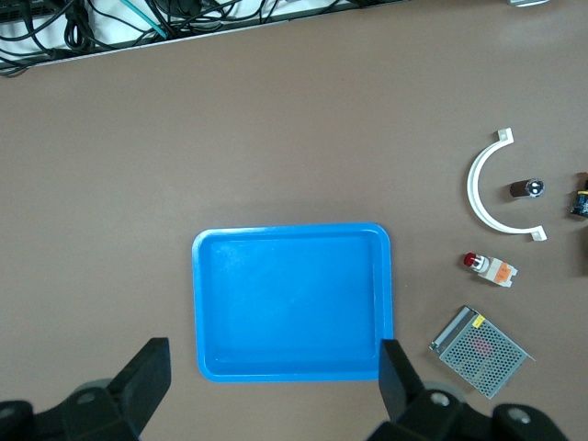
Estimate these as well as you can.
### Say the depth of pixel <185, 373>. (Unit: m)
0.637

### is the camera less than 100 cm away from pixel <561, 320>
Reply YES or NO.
YES

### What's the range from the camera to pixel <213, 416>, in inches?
25.0

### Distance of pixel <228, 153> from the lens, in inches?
24.8

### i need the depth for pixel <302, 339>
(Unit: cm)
62.6

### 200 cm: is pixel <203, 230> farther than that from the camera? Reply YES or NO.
NO

